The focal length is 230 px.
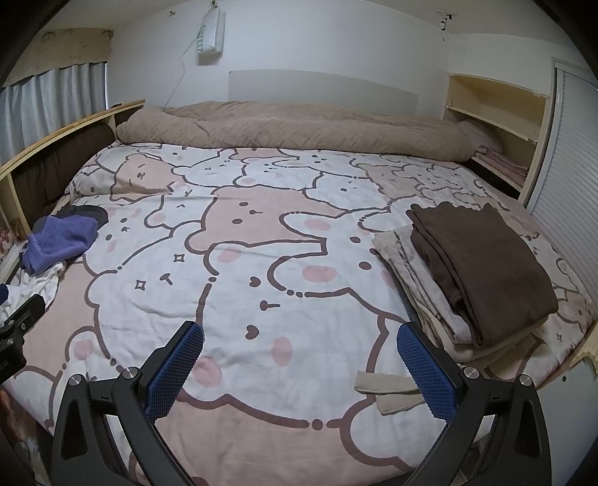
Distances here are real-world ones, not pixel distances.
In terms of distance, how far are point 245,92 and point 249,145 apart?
0.42 m

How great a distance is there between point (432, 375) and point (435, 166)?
1212 millimetres

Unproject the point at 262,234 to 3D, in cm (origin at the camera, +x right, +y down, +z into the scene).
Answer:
(-8.3, -4.9, 49.1)

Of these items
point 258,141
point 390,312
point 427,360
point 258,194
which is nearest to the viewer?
point 427,360

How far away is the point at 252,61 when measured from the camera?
2.948ft

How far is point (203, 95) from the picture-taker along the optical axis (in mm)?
985

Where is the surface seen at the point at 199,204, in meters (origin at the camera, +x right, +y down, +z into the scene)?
(-0.280, -0.148, 0.586)

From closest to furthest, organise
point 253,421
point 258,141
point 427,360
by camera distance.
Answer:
point 427,360 < point 253,421 < point 258,141

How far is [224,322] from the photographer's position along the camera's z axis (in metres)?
0.32

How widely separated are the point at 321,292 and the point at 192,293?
218 millimetres

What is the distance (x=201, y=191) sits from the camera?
64.2cm

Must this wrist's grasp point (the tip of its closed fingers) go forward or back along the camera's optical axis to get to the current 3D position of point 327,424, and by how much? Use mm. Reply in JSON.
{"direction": "forward", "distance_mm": 80}

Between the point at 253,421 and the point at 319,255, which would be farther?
the point at 319,255

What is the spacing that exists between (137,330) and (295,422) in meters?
0.27

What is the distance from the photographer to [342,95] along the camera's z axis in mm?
1066

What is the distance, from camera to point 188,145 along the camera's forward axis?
88.0 cm

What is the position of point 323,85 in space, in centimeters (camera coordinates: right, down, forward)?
(12.5, -96.0, 102.0)

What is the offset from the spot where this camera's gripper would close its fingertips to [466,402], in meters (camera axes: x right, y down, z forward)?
(0.051, 0.009, -0.081)

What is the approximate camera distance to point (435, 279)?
0.944ft

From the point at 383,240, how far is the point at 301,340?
0.843 ft

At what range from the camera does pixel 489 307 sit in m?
0.21

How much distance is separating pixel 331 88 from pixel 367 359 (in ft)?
4.35

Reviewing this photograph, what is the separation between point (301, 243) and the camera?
47.7cm

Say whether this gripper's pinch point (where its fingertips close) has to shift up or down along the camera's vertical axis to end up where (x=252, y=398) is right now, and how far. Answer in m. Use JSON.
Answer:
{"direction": "down", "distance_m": 0.130}

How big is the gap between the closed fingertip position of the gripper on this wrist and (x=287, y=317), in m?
0.21

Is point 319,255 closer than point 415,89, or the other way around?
point 319,255
